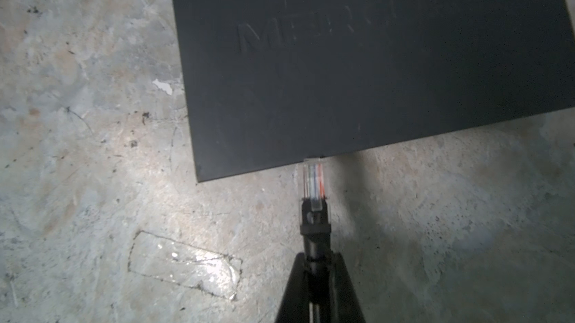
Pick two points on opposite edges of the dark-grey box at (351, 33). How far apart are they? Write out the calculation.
Actual span ≈ 15.8 cm
Opposite edges: (180, 57), (566, 4)
Span in the image = √((566 - 180)² + (57 - 4)²) = 390 px
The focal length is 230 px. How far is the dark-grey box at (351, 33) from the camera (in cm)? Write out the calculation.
Depth = focal length × actual span / span in the image = 230 × 15.8 / 390 = 9.3 cm
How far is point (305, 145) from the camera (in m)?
0.090
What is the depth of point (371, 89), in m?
0.092
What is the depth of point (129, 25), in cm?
12.0
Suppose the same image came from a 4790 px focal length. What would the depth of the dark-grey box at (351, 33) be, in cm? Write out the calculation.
Depth = focal length × actual span / span in the image = 4790 × 15.8 / 390 = 194.1 cm
